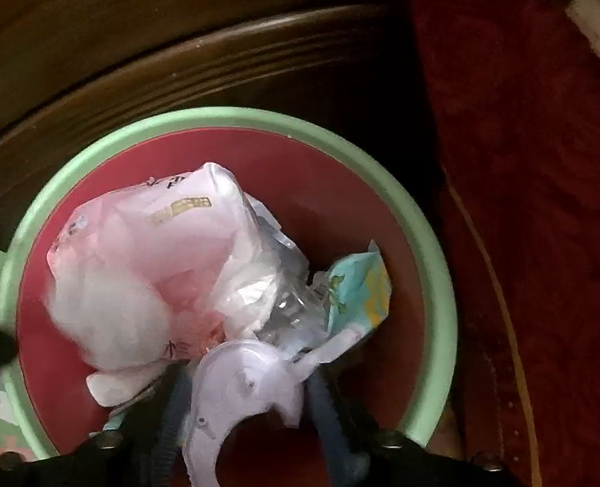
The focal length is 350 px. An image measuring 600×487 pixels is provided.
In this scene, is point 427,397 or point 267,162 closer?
point 427,397

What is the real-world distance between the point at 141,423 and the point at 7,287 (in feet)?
0.37

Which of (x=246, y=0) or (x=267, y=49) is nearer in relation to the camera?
(x=246, y=0)

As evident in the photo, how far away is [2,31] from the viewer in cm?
9.3

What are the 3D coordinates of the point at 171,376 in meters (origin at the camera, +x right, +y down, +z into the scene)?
(-0.040, 0.042, 0.100)

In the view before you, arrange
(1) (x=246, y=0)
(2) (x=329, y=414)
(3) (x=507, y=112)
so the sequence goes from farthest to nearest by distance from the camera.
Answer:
(1) (x=246, y=0), (3) (x=507, y=112), (2) (x=329, y=414)

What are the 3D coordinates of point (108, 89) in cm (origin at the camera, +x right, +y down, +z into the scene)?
(-9.7, -8.5, 15.3)

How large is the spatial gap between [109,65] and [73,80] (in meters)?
0.02

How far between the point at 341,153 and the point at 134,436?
12.8 centimetres

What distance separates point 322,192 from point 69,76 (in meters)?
0.14

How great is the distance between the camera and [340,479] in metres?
0.07

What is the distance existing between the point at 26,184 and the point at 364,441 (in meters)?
0.24

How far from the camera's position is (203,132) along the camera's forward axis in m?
0.16

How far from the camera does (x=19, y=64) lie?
11.4 centimetres

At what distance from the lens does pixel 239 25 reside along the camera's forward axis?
148mm

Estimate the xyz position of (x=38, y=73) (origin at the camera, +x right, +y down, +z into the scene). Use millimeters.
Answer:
(-125, -91, 124)

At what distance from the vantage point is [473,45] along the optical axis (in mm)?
116

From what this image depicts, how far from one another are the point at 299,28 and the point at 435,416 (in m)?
0.18

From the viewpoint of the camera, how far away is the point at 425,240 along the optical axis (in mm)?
129

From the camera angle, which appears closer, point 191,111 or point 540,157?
point 540,157

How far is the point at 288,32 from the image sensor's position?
159 mm

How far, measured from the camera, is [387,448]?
7.0cm

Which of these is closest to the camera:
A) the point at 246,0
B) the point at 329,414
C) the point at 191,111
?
the point at 329,414
